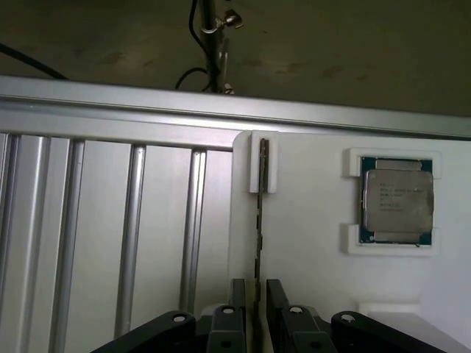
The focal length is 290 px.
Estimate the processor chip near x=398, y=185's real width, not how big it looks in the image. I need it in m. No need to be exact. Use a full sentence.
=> Measured across, the processor chip near x=398, y=185 comes to 0.04 m.
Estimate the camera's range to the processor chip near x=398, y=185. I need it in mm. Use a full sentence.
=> The distance from the camera to the processor chip near x=398, y=185 is 173 mm.
